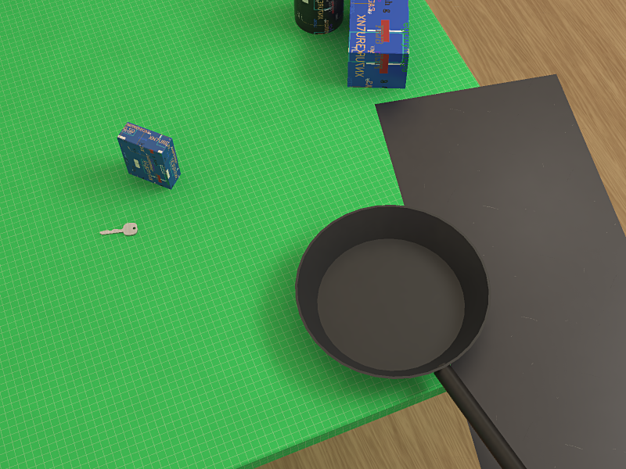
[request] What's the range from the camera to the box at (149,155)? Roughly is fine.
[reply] 123 cm
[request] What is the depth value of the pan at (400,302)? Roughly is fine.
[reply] 119 cm
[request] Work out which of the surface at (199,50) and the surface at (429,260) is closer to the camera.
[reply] The surface at (429,260)
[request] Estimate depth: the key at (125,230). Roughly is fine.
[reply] 125 cm
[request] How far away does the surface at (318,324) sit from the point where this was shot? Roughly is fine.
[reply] 116 cm
